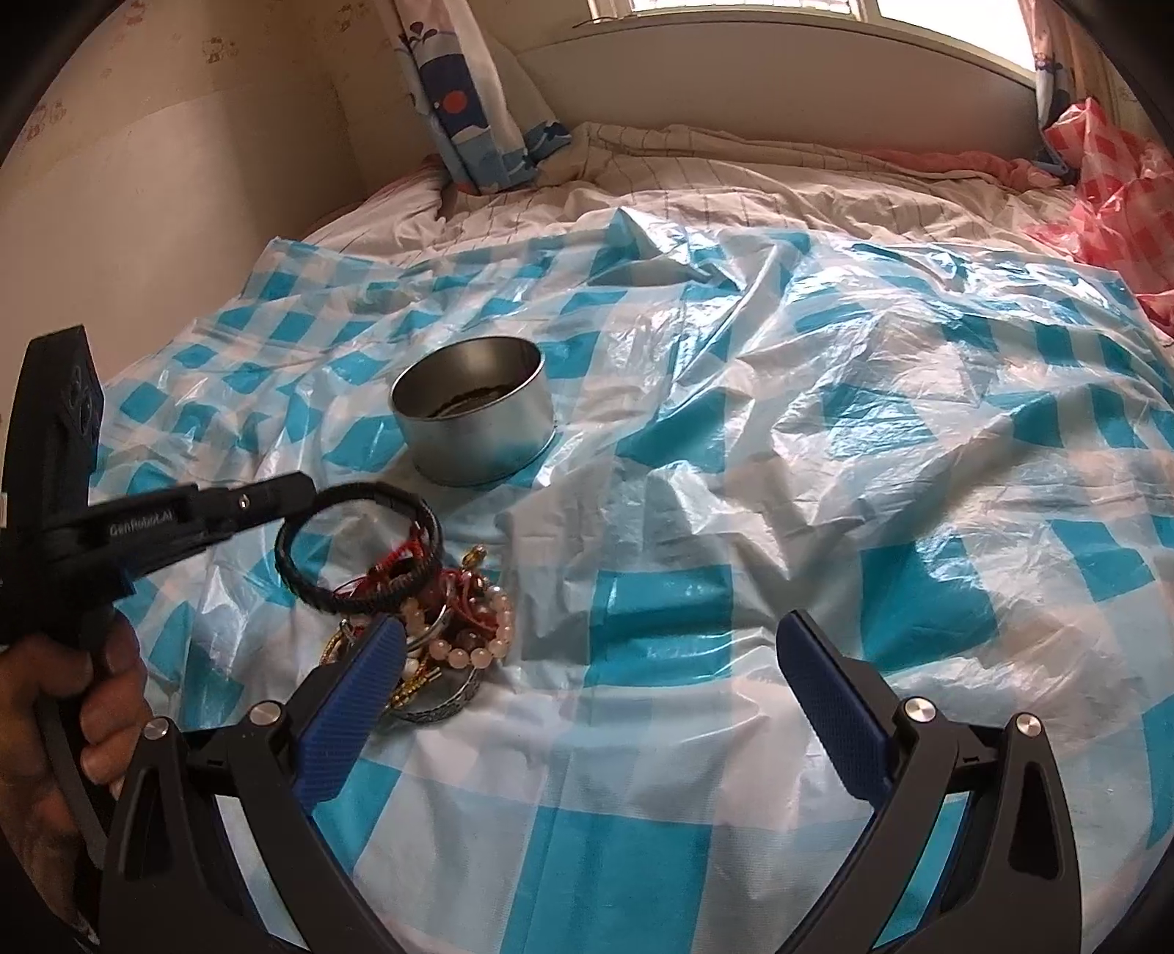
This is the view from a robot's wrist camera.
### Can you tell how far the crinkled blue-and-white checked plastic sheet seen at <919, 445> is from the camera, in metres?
Its depth is about 0.173 metres.

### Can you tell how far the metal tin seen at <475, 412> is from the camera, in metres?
Its depth is about 0.226 metres.

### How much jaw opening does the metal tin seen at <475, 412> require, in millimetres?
88 millimetres, roughly.

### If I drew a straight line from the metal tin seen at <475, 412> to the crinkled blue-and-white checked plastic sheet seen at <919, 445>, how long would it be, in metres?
Just about 0.223 metres.

